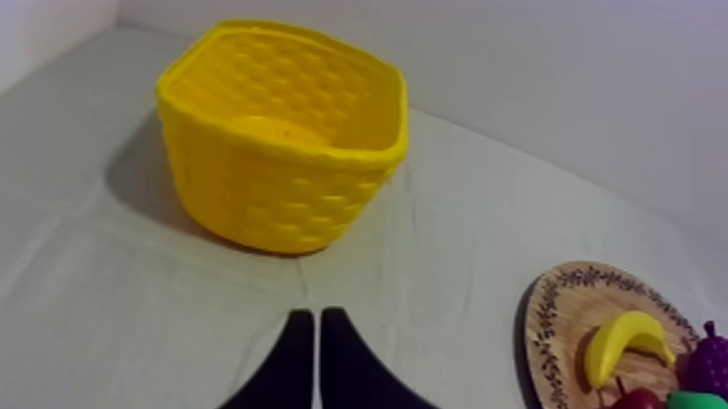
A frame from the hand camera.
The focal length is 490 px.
- Width across the yellow basket @ (266, 188), please. I need it in mm.
- That'd be about 179 mm.
- How far back from the lens is the wooden board @ (543, 362) (mm)?
- Its depth is about 362 mm.
- Give me the range from the camera to the yellow basket @ (266, 188). I need it in mm.
- 328 mm, roughly.
